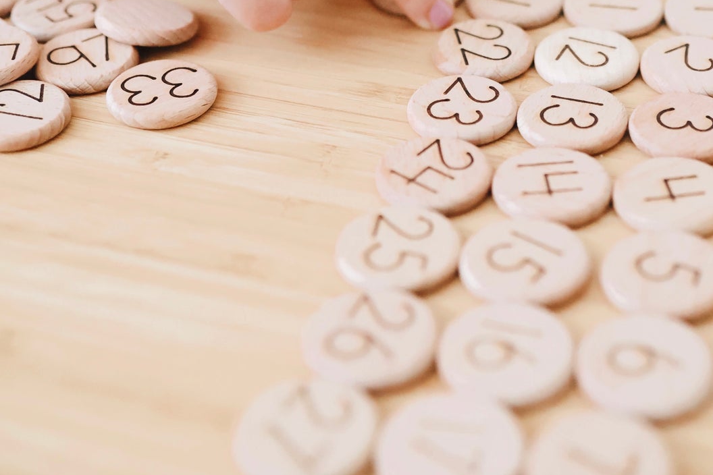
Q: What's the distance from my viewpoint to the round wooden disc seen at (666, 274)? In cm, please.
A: 30.5 cm.
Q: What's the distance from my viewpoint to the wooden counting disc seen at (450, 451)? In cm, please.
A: 27.8 cm.
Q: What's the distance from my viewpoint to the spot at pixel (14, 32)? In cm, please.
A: 36.3 cm.
